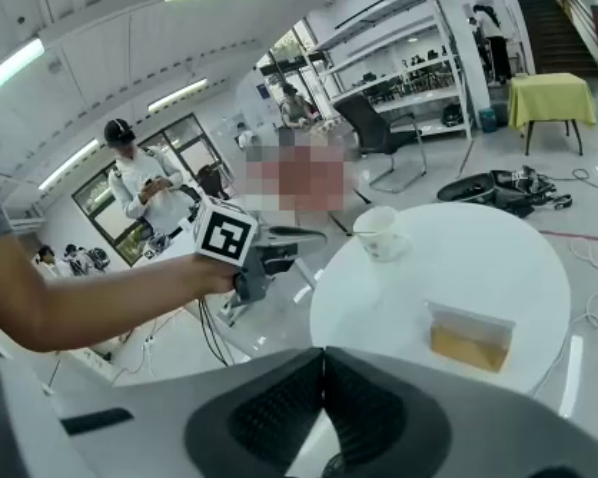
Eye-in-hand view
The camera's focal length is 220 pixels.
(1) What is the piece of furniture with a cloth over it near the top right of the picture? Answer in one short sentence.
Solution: It is a table covered with a yellow-green cloth.
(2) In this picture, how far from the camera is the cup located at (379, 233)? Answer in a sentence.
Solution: The camera is separated from the cup located at (379, 233) by 15.3 in.
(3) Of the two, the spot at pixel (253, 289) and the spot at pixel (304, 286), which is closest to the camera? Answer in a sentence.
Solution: Between the spot at pixel (253, 289) and the spot at pixel (304, 286), the one more in the foreground is the spot at pixel (253, 289).
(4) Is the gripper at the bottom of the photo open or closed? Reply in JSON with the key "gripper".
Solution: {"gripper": "closed"}
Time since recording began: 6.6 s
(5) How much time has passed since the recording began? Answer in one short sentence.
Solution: 6.6 seconds have passed since the recording began.
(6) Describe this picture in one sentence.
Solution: A wide-angle view from a gripper shows a round white table in a bright indoor workspace, with a person's arm holding another device that has a black-and-white marker on it, and other people in the background.
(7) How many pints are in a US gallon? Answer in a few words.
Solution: Eight pints
